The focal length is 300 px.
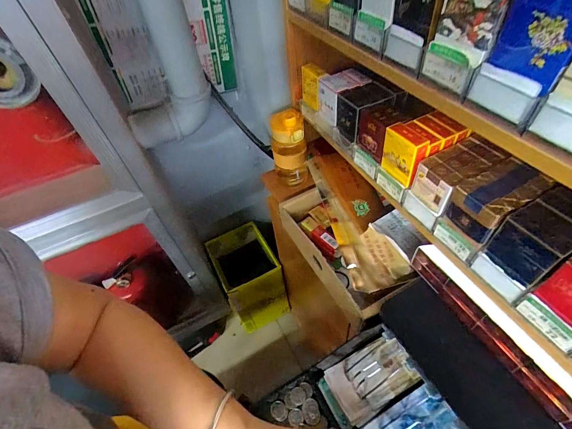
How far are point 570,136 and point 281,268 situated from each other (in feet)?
3.004

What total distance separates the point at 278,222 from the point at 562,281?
2.375ft

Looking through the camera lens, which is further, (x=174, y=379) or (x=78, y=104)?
(x=78, y=104)

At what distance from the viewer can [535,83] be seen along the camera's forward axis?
0.242 meters

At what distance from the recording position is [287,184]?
2.467 ft

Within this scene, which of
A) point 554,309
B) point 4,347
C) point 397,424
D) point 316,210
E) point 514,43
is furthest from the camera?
point 316,210

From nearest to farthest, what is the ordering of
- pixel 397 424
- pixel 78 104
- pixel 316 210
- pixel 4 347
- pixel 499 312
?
pixel 4 347 < pixel 499 312 < pixel 397 424 < pixel 78 104 < pixel 316 210

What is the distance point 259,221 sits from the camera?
4.166 ft

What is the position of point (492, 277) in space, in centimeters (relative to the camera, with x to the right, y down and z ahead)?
(23.8, 7.2, 35.0)

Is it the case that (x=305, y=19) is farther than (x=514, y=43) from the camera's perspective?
Yes

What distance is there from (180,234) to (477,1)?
70.4 centimetres

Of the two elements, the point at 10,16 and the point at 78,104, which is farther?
the point at 78,104

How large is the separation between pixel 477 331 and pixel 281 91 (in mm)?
788

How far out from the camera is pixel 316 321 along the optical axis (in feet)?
4.058

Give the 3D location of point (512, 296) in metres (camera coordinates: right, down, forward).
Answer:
(0.250, 0.091, 0.334)

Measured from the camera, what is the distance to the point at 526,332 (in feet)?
1.078

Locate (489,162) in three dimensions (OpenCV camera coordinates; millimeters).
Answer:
(248, -64, 370)

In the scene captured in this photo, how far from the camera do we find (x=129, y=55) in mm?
664

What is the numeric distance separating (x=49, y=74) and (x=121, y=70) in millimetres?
289

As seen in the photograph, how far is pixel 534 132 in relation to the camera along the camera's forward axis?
0.252 meters

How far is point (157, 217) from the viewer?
2.300 ft

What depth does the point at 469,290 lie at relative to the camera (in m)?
0.376

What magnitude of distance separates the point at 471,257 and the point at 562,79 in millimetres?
209
